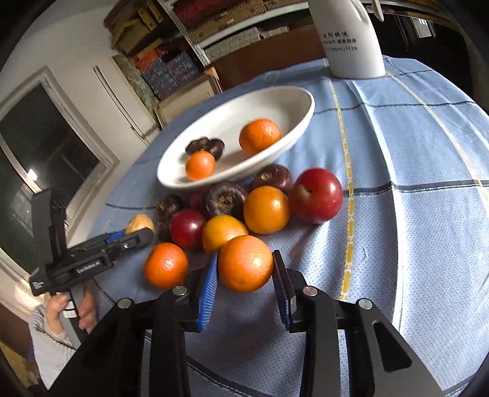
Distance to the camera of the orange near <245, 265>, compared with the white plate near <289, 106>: closer.
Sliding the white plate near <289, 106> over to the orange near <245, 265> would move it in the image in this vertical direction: down.
